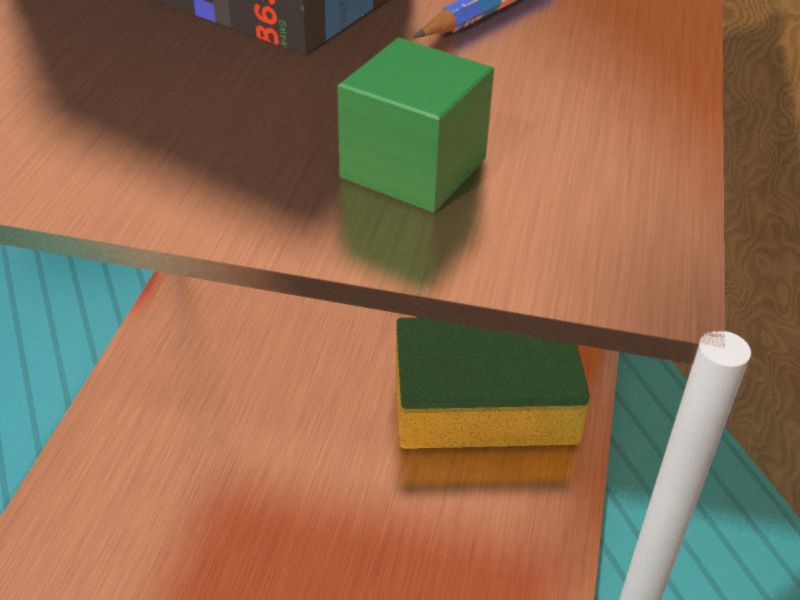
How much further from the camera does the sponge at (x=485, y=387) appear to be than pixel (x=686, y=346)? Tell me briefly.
25.8 centimetres.
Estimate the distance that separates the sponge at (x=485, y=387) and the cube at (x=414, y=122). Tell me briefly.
Estimated: 25.9 centimetres.
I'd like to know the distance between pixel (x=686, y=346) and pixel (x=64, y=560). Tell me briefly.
About 32.6 centimetres apart.
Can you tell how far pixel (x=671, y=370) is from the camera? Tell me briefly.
Maybe 54.7 centimetres.
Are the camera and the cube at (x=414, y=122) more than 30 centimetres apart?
No.
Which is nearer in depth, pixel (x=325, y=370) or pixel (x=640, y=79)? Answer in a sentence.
Pixel (x=640, y=79) is the nearer one.
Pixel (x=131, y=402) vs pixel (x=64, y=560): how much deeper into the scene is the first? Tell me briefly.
6.8 centimetres.
